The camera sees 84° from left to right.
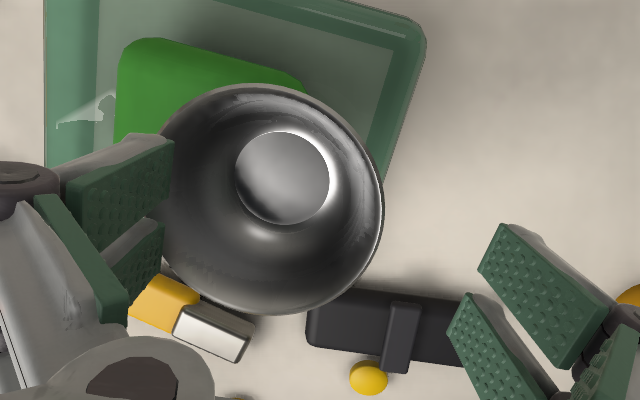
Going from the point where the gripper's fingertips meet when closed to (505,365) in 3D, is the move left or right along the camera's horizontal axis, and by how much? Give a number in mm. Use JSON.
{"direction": "right", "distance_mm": 54}

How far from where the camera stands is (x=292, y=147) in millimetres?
184

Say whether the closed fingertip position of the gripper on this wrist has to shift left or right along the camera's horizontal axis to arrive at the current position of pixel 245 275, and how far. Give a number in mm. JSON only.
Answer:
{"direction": "left", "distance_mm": 39}

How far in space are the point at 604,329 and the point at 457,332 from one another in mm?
56

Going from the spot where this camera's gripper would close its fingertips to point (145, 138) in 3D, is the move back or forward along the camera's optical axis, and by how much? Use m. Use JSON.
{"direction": "back", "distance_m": 0.024}

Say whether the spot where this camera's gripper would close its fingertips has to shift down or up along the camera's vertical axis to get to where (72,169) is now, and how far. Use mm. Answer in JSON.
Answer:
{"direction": "up", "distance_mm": 23}

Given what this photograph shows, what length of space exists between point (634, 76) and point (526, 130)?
6.6 cm

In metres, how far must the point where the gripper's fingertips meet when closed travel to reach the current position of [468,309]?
0.058

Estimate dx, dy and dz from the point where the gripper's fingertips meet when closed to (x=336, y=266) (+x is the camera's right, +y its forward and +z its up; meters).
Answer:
(0.006, 0.038, -0.014)

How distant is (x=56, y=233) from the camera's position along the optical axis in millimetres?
56

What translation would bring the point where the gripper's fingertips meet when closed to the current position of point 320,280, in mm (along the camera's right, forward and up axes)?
(-2, 38, -21)

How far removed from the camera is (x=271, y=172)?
189mm

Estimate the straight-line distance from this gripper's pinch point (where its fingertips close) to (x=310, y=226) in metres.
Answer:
0.066

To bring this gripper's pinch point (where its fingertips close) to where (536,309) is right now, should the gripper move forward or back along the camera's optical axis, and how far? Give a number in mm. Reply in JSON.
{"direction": "back", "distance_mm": 28}

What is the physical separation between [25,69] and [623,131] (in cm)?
39.5

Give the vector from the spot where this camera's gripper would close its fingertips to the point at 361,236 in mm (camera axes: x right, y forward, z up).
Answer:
(17, 30, 1)

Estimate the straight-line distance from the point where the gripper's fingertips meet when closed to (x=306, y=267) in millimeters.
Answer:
55

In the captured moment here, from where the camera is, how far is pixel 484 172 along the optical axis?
240 millimetres

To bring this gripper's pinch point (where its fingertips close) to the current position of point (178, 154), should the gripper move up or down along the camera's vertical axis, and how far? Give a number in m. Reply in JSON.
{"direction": "up", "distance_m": 0.037}

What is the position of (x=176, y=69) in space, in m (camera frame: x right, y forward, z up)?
(-0.074, 0.184, 0.068)
